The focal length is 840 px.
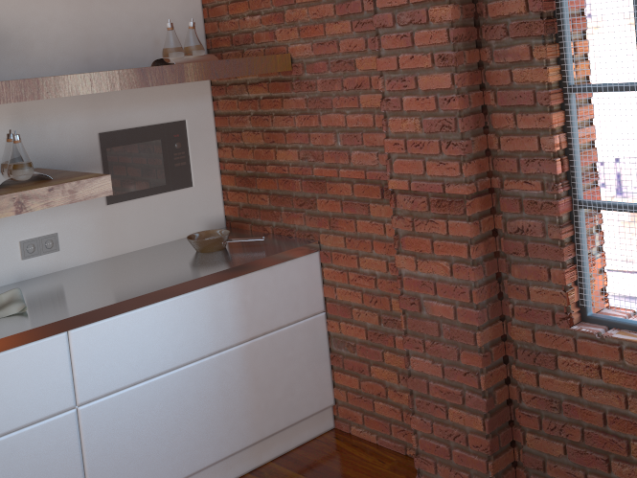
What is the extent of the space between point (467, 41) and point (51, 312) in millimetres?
1782

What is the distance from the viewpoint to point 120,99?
3.89 meters

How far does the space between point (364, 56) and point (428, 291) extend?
97 cm

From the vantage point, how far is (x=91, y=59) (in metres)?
3.78

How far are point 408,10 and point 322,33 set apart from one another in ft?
2.08

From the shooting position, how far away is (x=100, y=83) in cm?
312

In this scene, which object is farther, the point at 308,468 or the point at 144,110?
the point at 144,110

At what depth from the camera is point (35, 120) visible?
3.65 m

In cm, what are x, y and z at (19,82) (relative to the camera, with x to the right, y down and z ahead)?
(-103, -54, 293)

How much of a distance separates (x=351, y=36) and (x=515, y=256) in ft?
3.67

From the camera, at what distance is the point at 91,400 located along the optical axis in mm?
3199

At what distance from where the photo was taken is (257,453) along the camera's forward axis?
3744 mm

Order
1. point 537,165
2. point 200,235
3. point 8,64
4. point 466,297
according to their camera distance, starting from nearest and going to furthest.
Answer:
point 537,165
point 466,297
point 8,64
point 200,235

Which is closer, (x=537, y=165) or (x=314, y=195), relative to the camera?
(x=537, y=165)

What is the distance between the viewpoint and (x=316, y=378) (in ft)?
12.8

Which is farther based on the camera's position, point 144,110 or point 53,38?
point 144,110

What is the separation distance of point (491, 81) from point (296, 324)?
4.78 ft

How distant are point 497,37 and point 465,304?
0.96 meters

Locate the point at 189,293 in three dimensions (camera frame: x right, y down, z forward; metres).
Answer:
(-0.50, 0.21, 3.41)

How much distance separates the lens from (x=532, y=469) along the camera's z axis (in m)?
3.20

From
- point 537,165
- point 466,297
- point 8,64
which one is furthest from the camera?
point 8,64

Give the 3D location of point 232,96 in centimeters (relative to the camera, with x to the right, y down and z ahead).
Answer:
(-42, -70, 411)

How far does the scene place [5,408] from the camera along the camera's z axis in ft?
9.83
